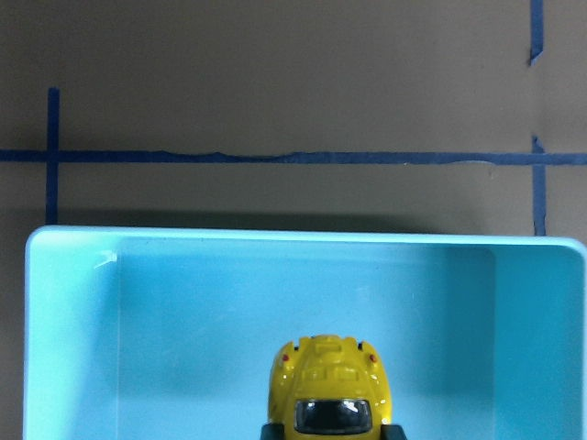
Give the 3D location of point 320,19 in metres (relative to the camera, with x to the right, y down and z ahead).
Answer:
(0.021, -0.162, 0.346)

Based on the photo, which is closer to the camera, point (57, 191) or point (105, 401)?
point (105, 401)

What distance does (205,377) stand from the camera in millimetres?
343

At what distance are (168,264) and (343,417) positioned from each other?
23.8 centimetres

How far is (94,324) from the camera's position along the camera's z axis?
0.32m

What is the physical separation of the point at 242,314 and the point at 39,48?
0.28 m

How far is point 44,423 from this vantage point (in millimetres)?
265

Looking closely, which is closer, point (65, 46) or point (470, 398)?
point (470, 398)

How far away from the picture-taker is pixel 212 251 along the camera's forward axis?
34.4cm

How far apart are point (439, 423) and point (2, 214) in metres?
0.40

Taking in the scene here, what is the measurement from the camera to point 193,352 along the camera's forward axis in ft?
1.13

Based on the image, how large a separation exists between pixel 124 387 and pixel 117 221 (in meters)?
0.14

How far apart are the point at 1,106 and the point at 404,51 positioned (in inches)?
13.41

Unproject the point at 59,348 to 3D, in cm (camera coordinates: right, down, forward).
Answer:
(-15.5, 8.6, 27.9)

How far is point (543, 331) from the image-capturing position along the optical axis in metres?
0.27

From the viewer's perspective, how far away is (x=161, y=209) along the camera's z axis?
13.75 inches

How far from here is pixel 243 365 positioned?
0.34 meters

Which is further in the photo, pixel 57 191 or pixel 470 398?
pixel 57 191

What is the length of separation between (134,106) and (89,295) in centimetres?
15.6

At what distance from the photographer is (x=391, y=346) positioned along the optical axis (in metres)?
0.34

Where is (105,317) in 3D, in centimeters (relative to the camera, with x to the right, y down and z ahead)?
(-14.9, 7.8, 33.4)
